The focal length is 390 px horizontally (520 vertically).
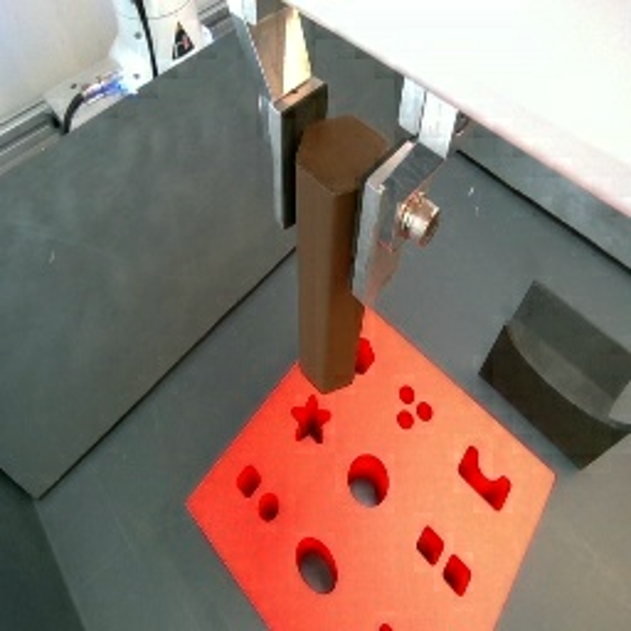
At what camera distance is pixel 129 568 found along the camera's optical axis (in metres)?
0.352

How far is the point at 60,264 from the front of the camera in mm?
322

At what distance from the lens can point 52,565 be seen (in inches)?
13.64

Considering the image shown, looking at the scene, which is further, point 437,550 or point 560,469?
point 560,469

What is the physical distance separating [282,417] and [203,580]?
0.130 meters

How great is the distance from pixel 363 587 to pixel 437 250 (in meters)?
0.336

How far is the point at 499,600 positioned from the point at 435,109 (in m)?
0.305

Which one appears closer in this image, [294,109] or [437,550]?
[294,109]

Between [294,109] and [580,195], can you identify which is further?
[580,195]

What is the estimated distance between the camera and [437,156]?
99 millimetres

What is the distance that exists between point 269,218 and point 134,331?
18.9 centimetres

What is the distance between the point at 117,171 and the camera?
34.2 centimetres

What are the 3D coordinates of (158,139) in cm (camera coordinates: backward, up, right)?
(-38.0, 13.3, -14.7)

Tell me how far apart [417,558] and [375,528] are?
0.119 ft

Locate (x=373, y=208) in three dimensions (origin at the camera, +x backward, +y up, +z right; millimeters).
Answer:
(-112, 24, 19)

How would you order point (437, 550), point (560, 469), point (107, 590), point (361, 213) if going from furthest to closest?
1. point (560, 469)
2. point (107, 590)
3. point (437, 550)
4. point (361, 213)

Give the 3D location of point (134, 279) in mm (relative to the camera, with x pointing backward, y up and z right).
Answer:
(-381, 29, -172)

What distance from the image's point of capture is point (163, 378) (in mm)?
437

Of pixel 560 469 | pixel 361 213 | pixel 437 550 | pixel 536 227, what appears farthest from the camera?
pixel 536 227

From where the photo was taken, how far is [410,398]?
377 millimetres

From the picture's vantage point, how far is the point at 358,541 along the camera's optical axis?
1.030 feet

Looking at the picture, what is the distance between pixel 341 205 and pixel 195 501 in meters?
0.272

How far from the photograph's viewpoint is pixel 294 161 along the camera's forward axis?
0.462 feet
